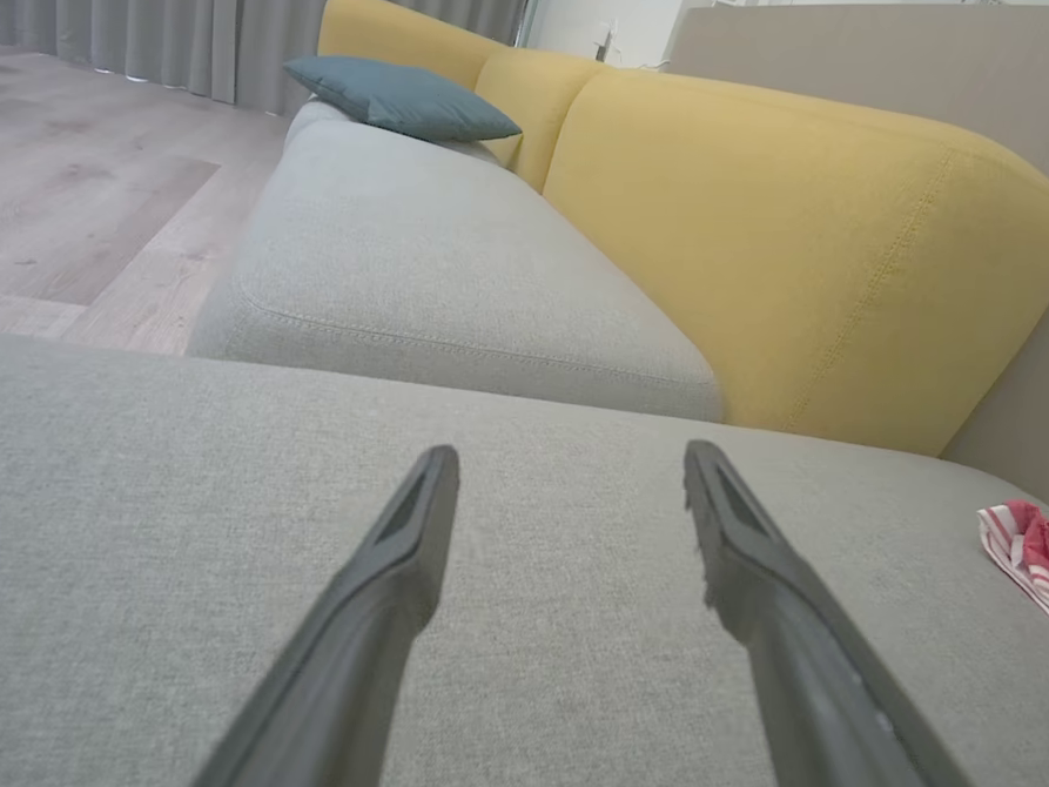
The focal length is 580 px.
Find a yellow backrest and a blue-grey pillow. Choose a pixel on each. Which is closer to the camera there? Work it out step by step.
Yellow backrest: pixel (835, 231), depth ≈ 63.0 cm
Blue-grey pillow: pixel (397, 96), depth ≈ 143.3 cm
Compare the depths: 63.0 < 143.3
Answer: yellow backrest
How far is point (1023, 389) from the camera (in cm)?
72.4
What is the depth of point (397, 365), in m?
0.51
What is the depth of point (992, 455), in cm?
74.8
